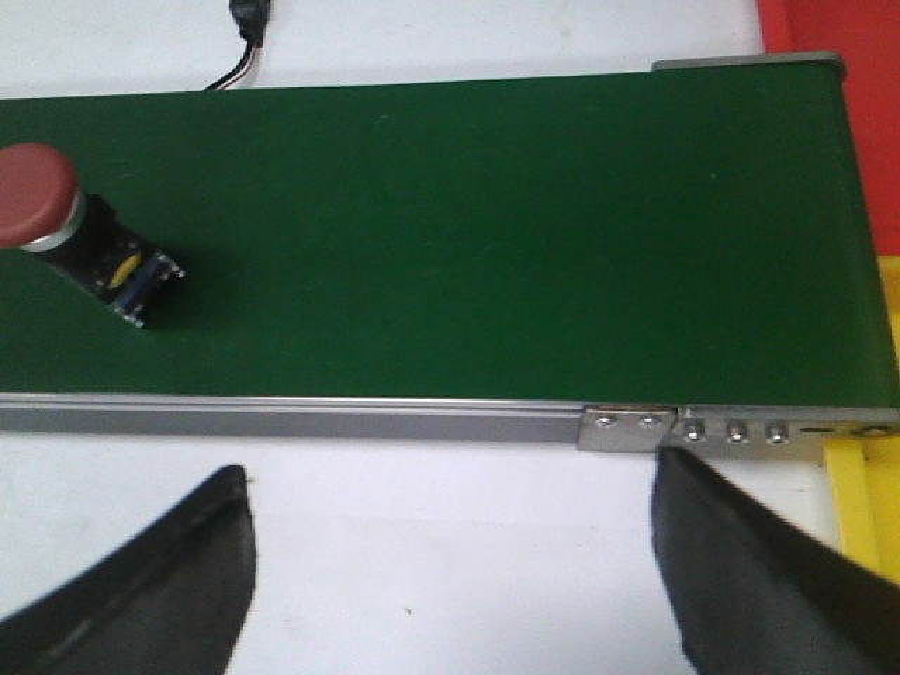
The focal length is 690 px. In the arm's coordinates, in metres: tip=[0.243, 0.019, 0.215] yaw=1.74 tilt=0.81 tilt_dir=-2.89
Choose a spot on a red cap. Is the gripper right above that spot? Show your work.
Red cap: pixel (38, 182)
Spot straight below the gripper: (507, 598)
Offset right in the picture ≈ -0.143 m
Offset up in the picture ≈ 0.124 m
Picture right, in the arm's axes = (cos(yaw), sin(yaw)) = (cos(1.74), sin(1.74)) = (-0.168, 0.986)
Picture up, in the arm's axes = (-sin(yaw), cos(yaw)) = (-0.986, -0.168)
Move = offset right × picture right + offset up × picture up = -0.143 × (-0.168, 0.986) + 0.124 × (-0.986, -0.168) = (-0.098, -0.162) m
Goal = tip + move = (0.243, 0.019) + (-0.098, -0.162) = (0.145, -0.143) m
Distance to move = √((-0.098)² + (-0.162)²) = 0.189 m
Lined up (within 0.02 m)? 0.189 ≥ 0.02, so no
